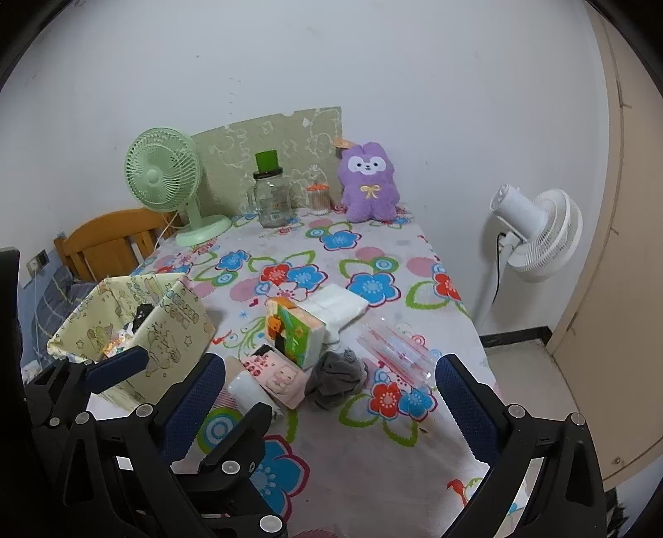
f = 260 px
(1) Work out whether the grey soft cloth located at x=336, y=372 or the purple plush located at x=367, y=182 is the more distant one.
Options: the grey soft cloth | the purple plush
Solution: the purple plush
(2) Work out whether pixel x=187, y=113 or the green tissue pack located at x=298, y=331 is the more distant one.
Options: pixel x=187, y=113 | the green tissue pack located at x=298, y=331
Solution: pixel x=187, y=113
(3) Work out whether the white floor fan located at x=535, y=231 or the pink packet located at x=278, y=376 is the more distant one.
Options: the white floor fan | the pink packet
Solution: the white floor fan
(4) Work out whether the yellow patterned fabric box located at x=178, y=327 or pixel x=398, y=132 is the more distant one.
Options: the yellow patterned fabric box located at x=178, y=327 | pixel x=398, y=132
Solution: pixel x=398, y=132
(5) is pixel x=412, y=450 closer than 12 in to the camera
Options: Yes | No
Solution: Yes
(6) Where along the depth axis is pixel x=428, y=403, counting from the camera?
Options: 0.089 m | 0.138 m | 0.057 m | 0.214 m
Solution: 0.214 m
